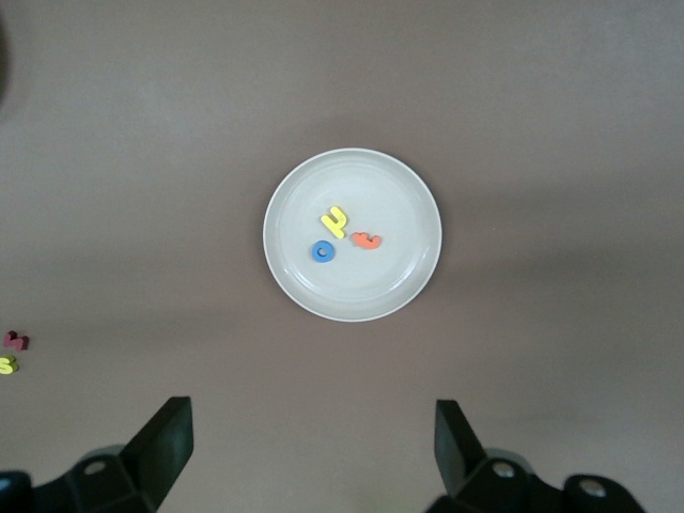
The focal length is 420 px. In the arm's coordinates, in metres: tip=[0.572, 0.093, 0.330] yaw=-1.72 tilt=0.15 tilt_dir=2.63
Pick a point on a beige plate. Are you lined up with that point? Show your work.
Beige plate: pixel (283, 273)
Spot straight below the gripper: (347, 238)
Gap right in the image ≈ -0.074 m
Gap up in the image ≈ -0.039 m
Image right, in the arm's axes = (cos(yaw), sin(yaw)) = (cos(-1.72), sin(-1.72)) = (-0.149, -0.989)
Image up, in the arm's axes = (-sin(yaw), cos(yaw)) = (0.989, -0.149)
Move = gap right × image right + gap up × image up = -0.074 × (-0.149, -0.989) + (-0.039) × (0.989, -0.149) = (-0.028, 0.079) m
Goal = tip + move = (0.572, 0.093) + (-0.028, 0.079) = (0.544, 0.172) m
Length of the move = √((-0.028)² + 0.079²) = 0.084 m
Lined up (within 0.02 m)? 0.084 ≥ 0.02, so no
